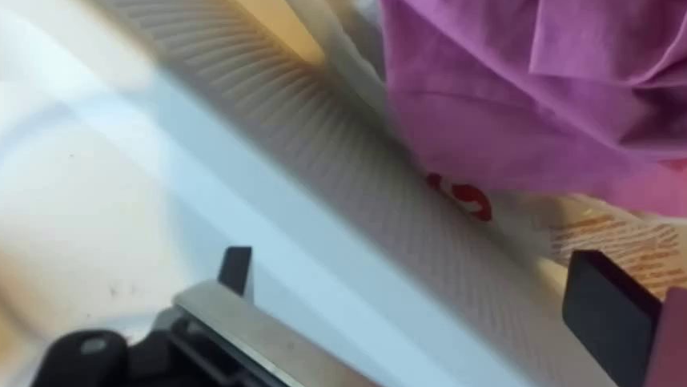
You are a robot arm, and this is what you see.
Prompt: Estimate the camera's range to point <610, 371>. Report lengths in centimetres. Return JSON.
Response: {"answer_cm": 15}

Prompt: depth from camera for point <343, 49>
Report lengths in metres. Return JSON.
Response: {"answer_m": 0.27}

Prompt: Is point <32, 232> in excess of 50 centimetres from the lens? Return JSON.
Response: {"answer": false}

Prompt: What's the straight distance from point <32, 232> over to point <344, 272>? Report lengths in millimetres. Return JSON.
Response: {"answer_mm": 132}

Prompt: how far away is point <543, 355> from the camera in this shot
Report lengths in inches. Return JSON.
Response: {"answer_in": 10}

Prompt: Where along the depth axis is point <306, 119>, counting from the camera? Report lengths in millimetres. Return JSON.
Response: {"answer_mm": 261}

